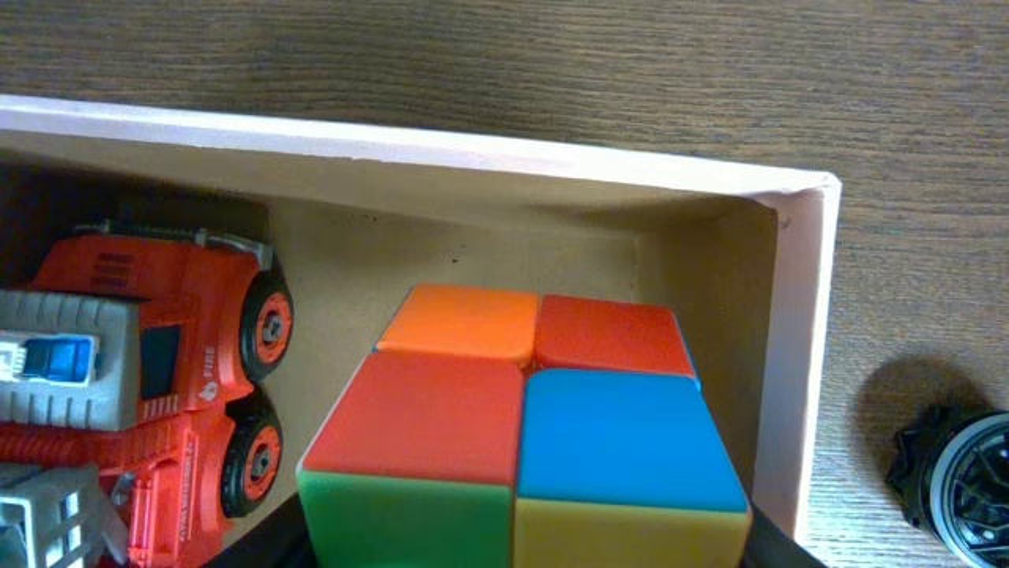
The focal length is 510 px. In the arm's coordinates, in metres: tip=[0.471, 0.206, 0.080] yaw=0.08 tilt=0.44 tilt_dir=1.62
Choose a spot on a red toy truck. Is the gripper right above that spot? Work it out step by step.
Red toy truck: pixel (145, 325)
Going straight down, the gripper lands at: (498, 470)
Gap right in the picture ≈ -0.082 m
Gap up in the picture ≈ 0.024 m
Picture right, in the arm's axes = (cos(yaw), sin(yaw)) = (cos(0.08), sin(0.08)) = (0.997, 0.080)
Picture up, in the arm's axes = (-sin(yaw), cos(yaw)) = (-0.080, 0.997)
Move = gap right × picture right + gap up × picture up = -0.082 × (0.997, 0.080) + 0.024 × (-0.080, 0.997) = (-0.084, 0.017) m
New position = tip + move = (0.471, 0.206) + (-0.084, 0.017) = (0.387, 0.223) m
Length of the move = √((-0.084)² + 0.017²) = 0.086 m
Lined up (within 0.02 m)? 0.086 ≥ 0.02, so no
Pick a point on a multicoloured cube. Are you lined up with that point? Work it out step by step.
Multicoloured cube: pixel (435, 491)
Going straight down, the gripper lands at: (498, 470)
Gap right in the picture ≈ -0.008 m
Gap up in the picture ≈ 0.010 m, ignoring height (the point only appears below the landing spot because of the viewpoint)
Picture right, in the arm's axes = (cos(yaw), sin(yaw)) = (cos(0.08), sin(0.08)) = (0.997, 0.080)
Picture up, in the arm's axes = (-sin(yaw), cos(yaw)) = (-0.080, 0.997)
Move = gap right × picture right + gap up × picture up = -0.008 × (0.997, 0.080) + 0.010 × (-0.080, 0.997) = (-0.009, 0.009) m
New position = tip + move = (0.471, 0.206) + (-0.009, 0.009) = (0.462, 0.215) m
Length of the move = √((-0.009)² + 0.009²) = 0.013 m
Lined up (within 0.02 m)? 0.013 < 0.02, so yes
